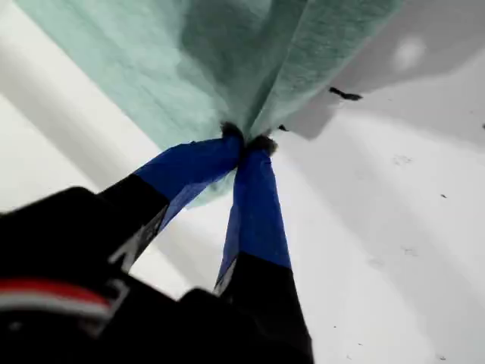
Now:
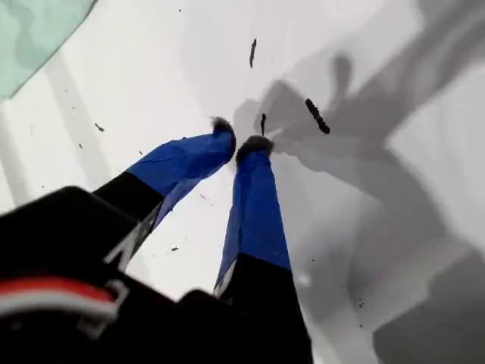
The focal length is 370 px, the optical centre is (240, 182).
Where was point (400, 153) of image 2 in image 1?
out of view
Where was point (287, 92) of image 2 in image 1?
out of view
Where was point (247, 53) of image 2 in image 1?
out of view
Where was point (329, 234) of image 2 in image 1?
out of view
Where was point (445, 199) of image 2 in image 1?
out of view
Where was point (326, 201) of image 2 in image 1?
out of view
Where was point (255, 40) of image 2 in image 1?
out of view
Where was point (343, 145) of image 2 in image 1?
out of view
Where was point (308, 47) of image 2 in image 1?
out of view
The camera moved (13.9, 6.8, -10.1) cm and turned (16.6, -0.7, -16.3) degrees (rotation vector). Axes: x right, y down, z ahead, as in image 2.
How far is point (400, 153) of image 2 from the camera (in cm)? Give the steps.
Same point in image 1: out of view, so can't triangulate
Estimated depth ≈ 14.6 cm
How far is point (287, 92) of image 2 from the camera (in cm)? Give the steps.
Same point in image 1: out of view, so can't triangulate
Estimated depth ≈ 16.9 cm
